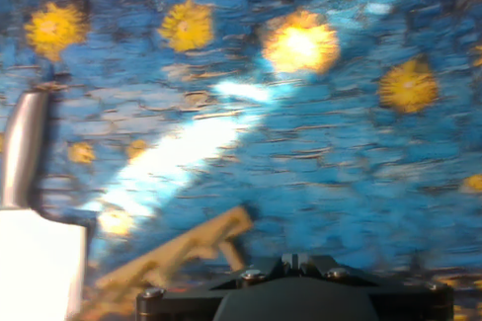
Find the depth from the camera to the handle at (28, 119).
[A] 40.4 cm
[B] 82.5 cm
[A]

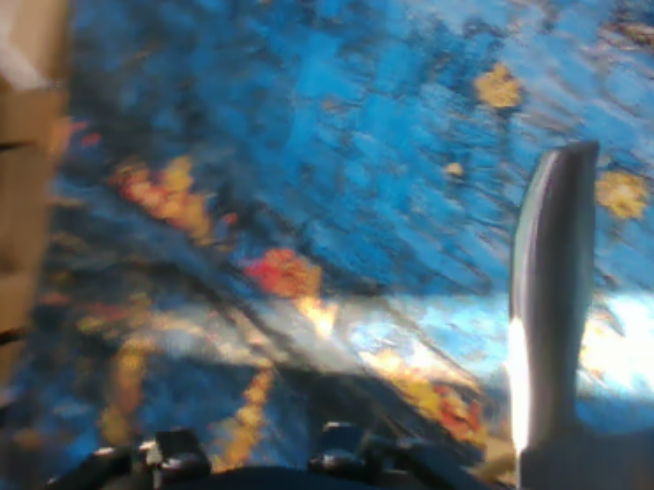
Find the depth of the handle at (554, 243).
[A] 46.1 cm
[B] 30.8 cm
[B]

